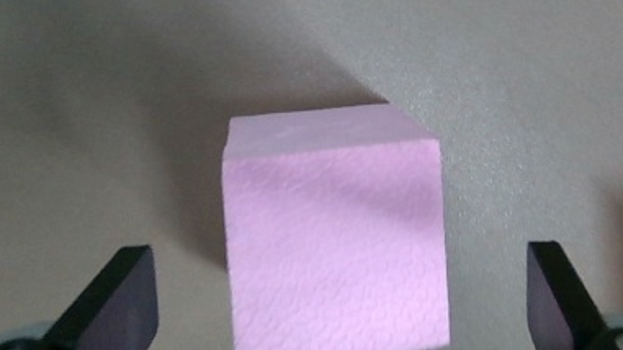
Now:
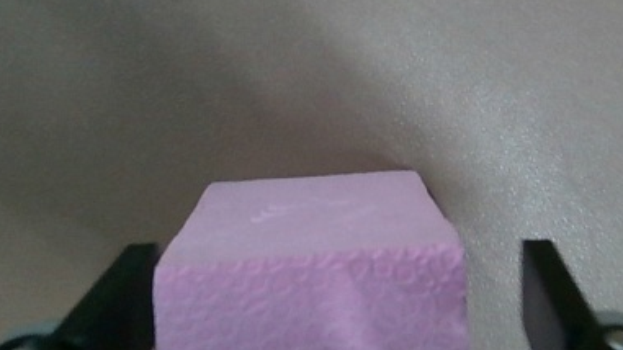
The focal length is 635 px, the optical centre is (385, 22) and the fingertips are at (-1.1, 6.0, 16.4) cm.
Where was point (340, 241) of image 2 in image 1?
[350, 142]
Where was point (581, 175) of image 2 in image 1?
[519, 104]
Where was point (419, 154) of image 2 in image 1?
[395, 90]
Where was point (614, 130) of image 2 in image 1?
[544, 68]
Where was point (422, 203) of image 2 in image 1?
[405, 120]
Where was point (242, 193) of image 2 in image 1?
[262, 121]
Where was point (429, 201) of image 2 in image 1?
[409, 119]
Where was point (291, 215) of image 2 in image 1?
[307, 131]
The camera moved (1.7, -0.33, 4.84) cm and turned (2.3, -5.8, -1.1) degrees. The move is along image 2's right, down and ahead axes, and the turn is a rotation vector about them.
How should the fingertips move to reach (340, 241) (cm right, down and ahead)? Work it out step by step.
Same point in image 1: (350, 142)
Lens distortion: small
Without the rotation = (350, 142) rotated by (-2.3, 5.8, 1.1) degrees = (412, 168)
Parallax in y = 168 - 241 = -73 px
Pixels from centre = 168 - 22 = 146 px
Depth = (focal length * move down - pixels from centre * move ahead) / parallax = (635 * (-0.33) - 146 * 4.84) / (-73) = (-209.55 - 706.64) / (-73) = -916.19 / (-73) = 12.6 cm
Right of the camera = (x - centre x) * depth / focal length = (340 - 385) * 12.6 / 635 = -0.9 cm
Down from the camera = (y - centre y) * depth / focal length = (241 - 22) * 12.6 / 635 = 4.3 cm
From the fingertips = (right, down, depth) - fingertips = (-0.9, 4.3, 12.6) - (-1.1, 6.0, 16.4) = (0.2, -1.7, -3.8) cm
Between the fingers? no
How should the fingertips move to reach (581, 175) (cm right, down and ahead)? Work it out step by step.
Same point in image 1: (519, 104)
Lens distortion: small
Without the rotation = (519, 104) rotated by (-2.3, 5.8, 1.1) degrees = (587, 136)
Parallax in y = 136 - 175 = -39 px
Pixels from centre = 136 - 22 = 114 px
Depth = (focal length * move down - pixels from centre * move ahead) / parallax = (635 * (-0.33) - 114 * 4.84) / (-39) = (-209.55 - 551.76) / (-39) = -761.31 / (-39) = 19.5 cm
Right of the camera = (x - centre x) * depth / focal length = (581 - 385) * 19.5 / 635 = 6.0 cm
Down from the camera = (y - centre y) * depth / focal length = (175 - 22) * 19.5 / 635 = 4.7 cm
From the fingertips = (right, down, depth) - fingertips = (6.0, 4.7, 19.5) - (-1.1, 6.0, 16.4) = (7.1, -1.3, 3.1) cm
Between the fingers? no
